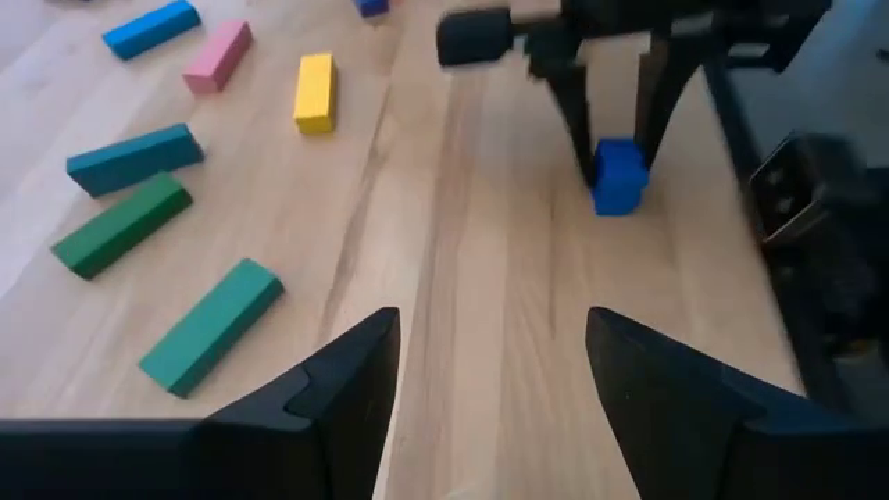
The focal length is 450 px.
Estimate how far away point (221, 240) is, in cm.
26.8
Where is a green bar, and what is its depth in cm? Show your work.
Position in the image: (202, 338)
Edge pixels: (193, 307), (231, 344)
Apparent span = sqrt((231 - 193)^2 + (344 - 307)^2) = 53 px
Actual span ≈ 2.7 cm
Depth = focal length * actual span / apparent span = 450 * 2.7 / 53 = 22.9 cm
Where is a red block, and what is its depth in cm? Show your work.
Position in the image: (209, 74)
Edge pixels: (205, 46), (234, 68)
Apparent span = sqrt((234 - 205)^2 + (68 - 46)^2) = 36 px
Actual span ≈ 2.8 cm
Depth = focal length * actual span / apparent span = 450 * 2.8 / 36 = 35.0 cm
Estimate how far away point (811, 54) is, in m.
0.338
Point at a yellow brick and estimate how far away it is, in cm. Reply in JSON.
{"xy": [316, 84], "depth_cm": 32.5}
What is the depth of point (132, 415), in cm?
21.2
